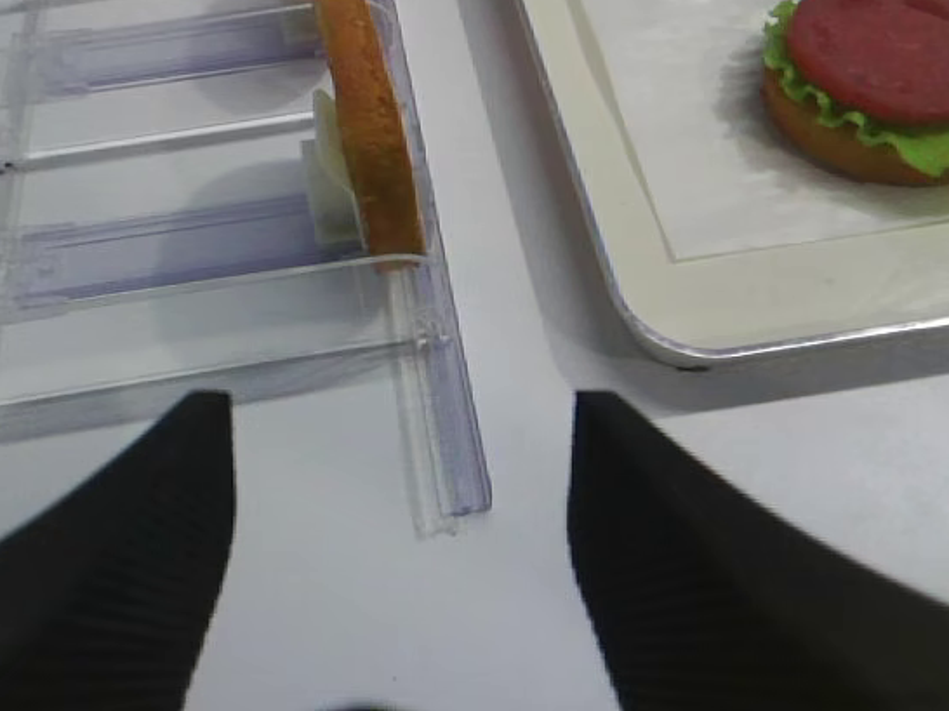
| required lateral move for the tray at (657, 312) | right |
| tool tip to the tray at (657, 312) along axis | 17 centimetres |
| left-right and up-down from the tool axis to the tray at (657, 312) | right 9 centimetres, down 6 centimetres |
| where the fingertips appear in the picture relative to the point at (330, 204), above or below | below |
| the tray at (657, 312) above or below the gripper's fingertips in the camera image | above |
